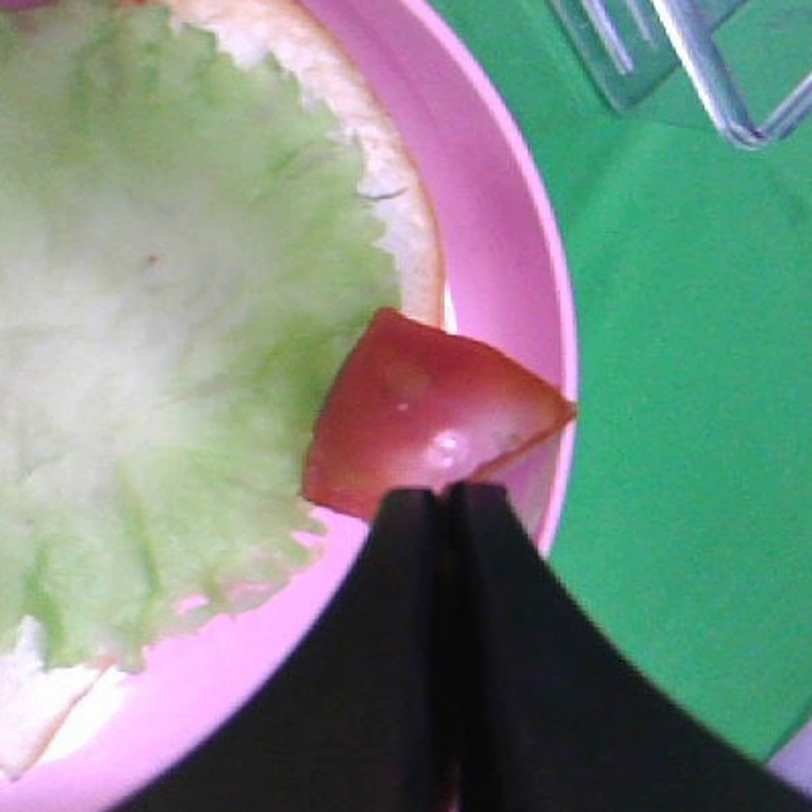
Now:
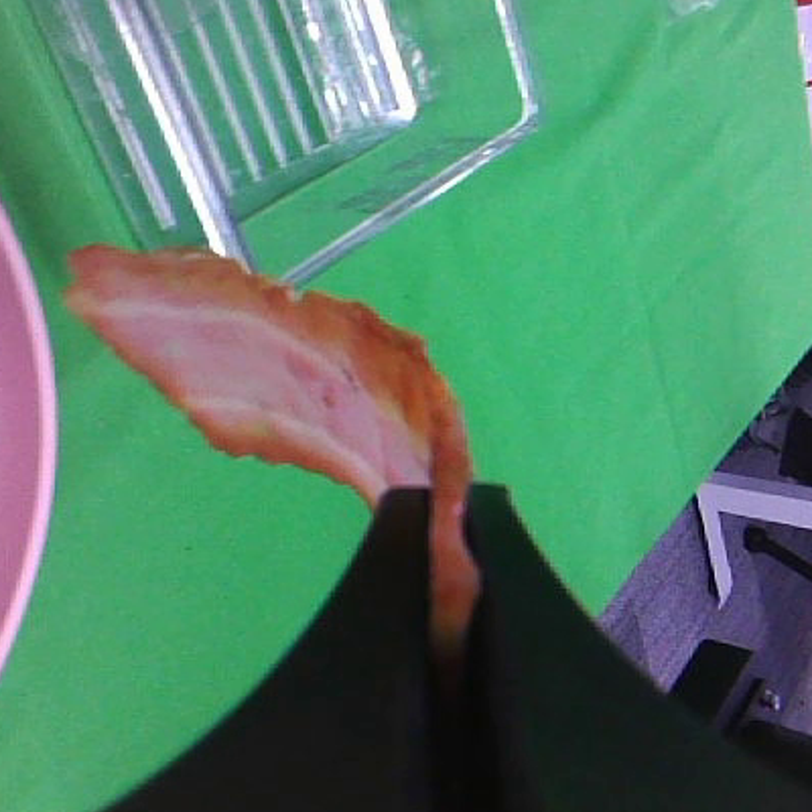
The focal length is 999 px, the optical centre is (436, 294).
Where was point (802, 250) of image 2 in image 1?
out of view
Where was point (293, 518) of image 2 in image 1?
[769, 345]
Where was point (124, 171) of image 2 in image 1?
[579, 20]
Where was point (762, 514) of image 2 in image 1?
out of view
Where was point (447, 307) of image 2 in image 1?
out of view
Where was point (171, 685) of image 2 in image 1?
[673, 508]
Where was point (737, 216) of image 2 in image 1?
out of view
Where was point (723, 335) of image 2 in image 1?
out of view
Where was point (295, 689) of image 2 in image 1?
on the gripper
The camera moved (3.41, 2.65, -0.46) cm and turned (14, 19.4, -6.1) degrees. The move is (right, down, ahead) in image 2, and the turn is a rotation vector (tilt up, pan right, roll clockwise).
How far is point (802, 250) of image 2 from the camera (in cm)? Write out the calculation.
In image 1: out of view, so can't triangulate
Depth ≈ 60.6 cm
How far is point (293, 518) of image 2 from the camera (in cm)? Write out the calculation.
In image 1: (769, 345)
Lens distortion: small
With the camera's turn undone = (769, 345) rotated by (-14, -19.4, 6.1) degrees = (405, 608)
Parallax in x = 405 − 293 = 112 px
Pixels from centre = 405 − 436 = -31 px
Depth = (focal length × move right − pixels from centre × move ahead) / parallax = (999 × 3.41 − (-31) × (-0.46)) / 112 = (3406.59 − 14.26) / 112 = 3392.33 / 112 = 30.3 cm
